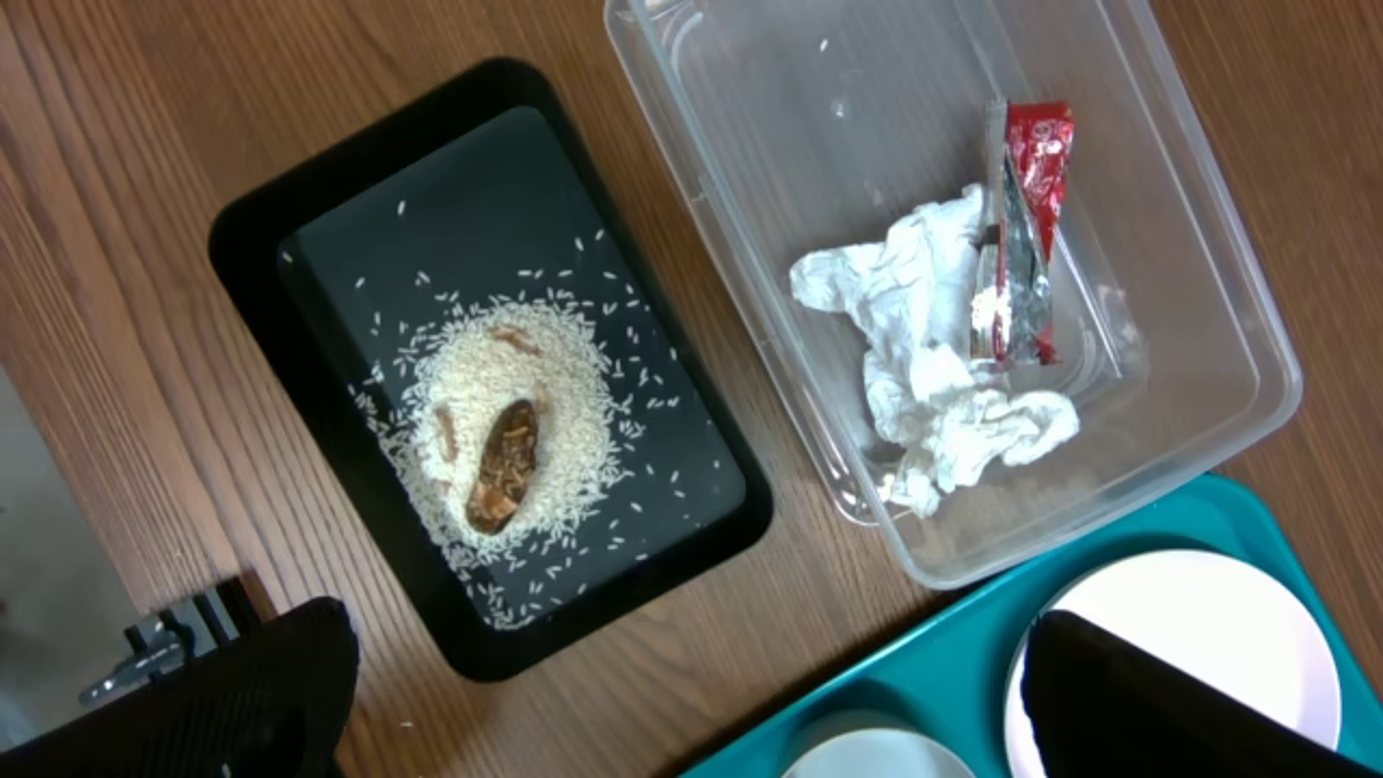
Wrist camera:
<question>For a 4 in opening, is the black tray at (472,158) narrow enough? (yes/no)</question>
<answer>No.</answer>
